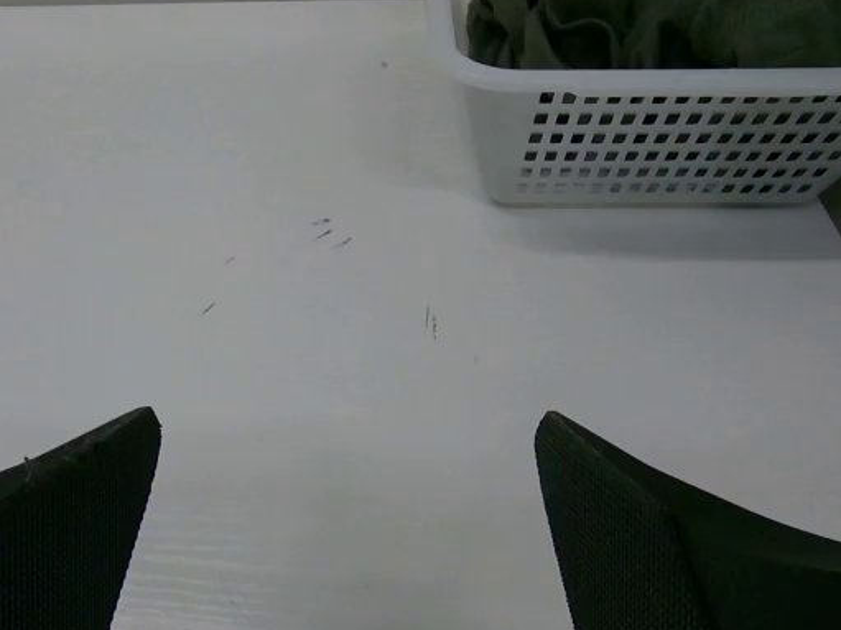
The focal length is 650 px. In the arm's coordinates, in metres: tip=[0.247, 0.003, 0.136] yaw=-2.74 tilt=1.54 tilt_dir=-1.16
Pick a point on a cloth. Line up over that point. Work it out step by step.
Cloth: pixel (594, 10)
Where the gripper would land: (373, 591)
Offset right in the picture ≈ 0.124 m
Offset up in the picture ≈ 0.287 m
Picture right, in the arm's axes = (cos(yaw), sin(yaw)) = (cos(-2.74), sin(-2.74)) = (-0.920, -0.391)
Picture up, in the arm's axes = (-sin(yaw), cos(yaw)) = (0.391, -0.920)
Move = offset right × picture right + offset up × picture up = 0.124 × (-0.920, -0.391) + 0.287 × (0.391, -0.920) = (-0.002, -0.313) m
Target = tip + move = (0.247, 0.003) + (-0.002, -0.313) = (0.245, -0.310) m
Distance to move = √((-0.002)² + (-0.313)²) = 0.313 m
Lined up before the move (within 0.02 m)? 0.313 ≥ 0.02, so no
